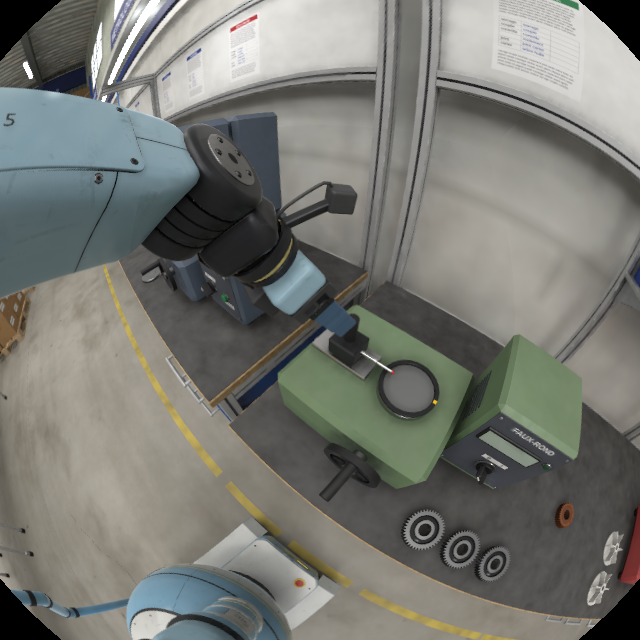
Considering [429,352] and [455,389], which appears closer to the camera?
[455,389]

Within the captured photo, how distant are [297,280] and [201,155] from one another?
12.5 cm

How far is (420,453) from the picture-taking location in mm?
319

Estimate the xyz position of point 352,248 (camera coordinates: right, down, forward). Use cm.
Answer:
(13.2, -29.0, 97.1)

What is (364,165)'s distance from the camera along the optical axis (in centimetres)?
70.9

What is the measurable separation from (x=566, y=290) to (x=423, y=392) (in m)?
0.588

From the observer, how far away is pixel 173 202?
0.100 m

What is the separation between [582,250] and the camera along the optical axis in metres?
0.373

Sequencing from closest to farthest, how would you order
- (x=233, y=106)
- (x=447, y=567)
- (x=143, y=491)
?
(x=447, y=567) → (x=233, y=106) → (x=143, y=491)

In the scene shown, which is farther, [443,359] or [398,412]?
[443,359]

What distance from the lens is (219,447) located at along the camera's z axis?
1.185 metres

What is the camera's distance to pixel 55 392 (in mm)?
1224

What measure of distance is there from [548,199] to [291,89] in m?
0.933

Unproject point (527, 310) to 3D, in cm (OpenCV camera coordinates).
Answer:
(65.8, -3.0, 59.3)

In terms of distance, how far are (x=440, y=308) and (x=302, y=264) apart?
0.698 m

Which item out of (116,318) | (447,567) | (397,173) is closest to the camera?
(447,567)

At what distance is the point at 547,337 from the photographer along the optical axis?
22.51 inches

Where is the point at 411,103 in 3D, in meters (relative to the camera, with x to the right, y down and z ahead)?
(0.258, -0.610, 0.475)

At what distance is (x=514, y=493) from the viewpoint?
33.1 cm

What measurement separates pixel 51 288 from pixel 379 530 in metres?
4.918

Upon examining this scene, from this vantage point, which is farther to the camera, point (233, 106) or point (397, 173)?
point (233, 106)

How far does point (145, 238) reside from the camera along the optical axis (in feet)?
0.410

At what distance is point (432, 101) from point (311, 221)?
72.5cm
